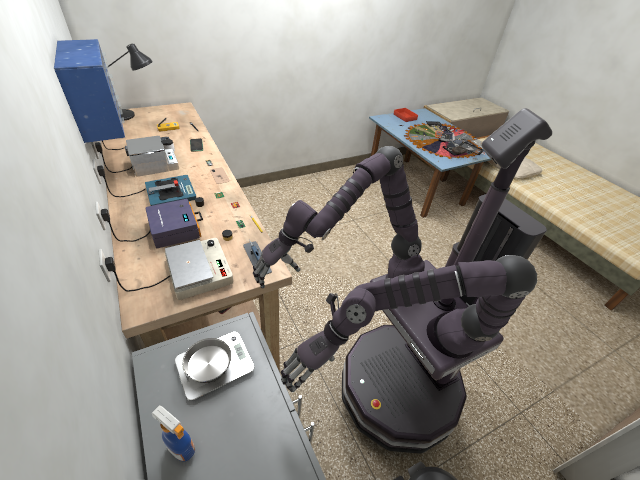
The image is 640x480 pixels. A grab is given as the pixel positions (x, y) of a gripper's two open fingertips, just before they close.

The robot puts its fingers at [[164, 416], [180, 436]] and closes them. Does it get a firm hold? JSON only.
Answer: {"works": false, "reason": "too_narrow"}

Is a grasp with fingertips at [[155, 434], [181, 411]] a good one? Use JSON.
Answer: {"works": true}

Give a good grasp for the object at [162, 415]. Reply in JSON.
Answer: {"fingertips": [[162, 432], [178, 415]]}

